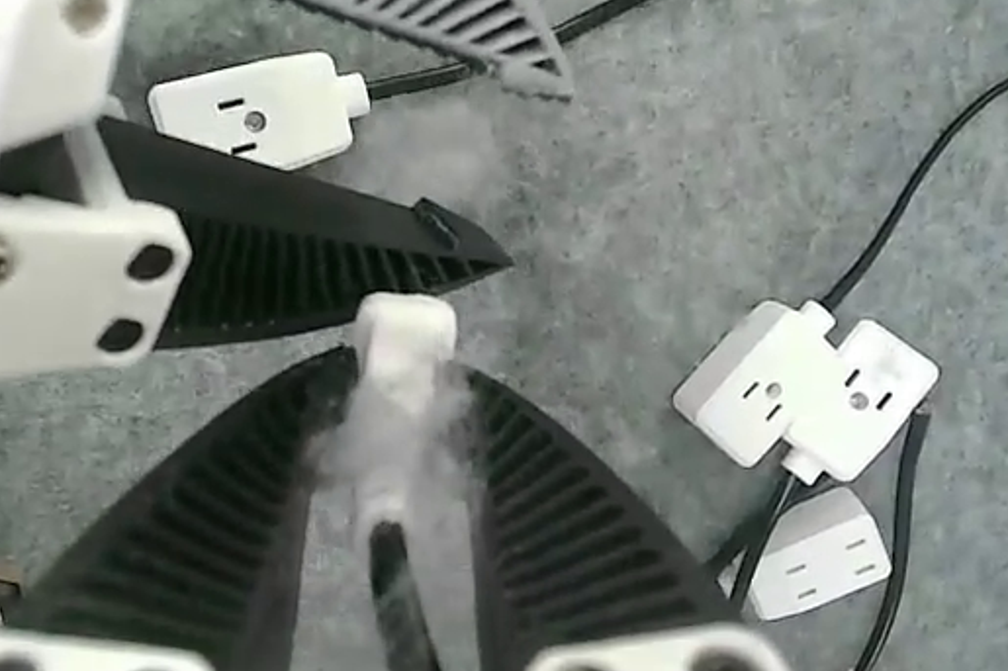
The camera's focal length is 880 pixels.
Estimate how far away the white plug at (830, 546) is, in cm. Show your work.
Physical size ≈ 4.4 cm
Opposite edges: (754, 577), (878, 528)
Size in pixels = √((878 - 754)² + (577 - 528)²) = 133 px
Distance = focal length · physical size / size in pixels = 880 · 4.4 / 133 = 29.1 cm
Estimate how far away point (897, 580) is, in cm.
32.9
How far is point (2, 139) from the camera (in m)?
0.072
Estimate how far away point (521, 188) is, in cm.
27.1
